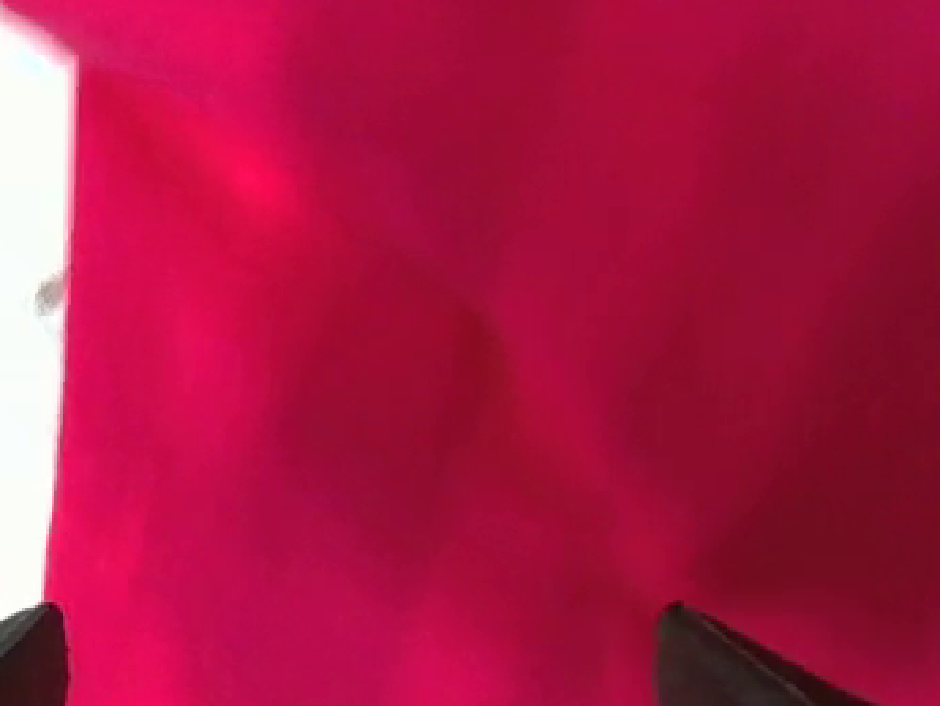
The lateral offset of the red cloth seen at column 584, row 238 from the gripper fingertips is 2.8 cm to the right.
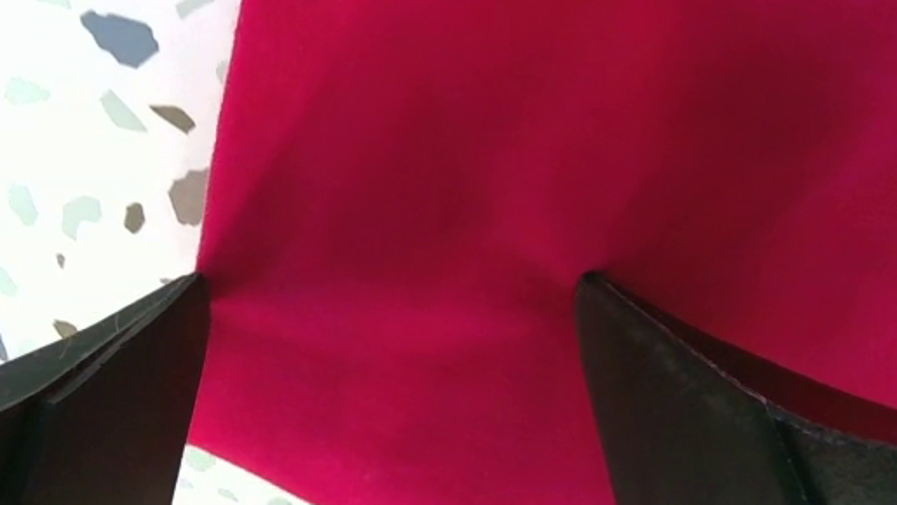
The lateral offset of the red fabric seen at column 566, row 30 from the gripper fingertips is 3.3 cm to the right.
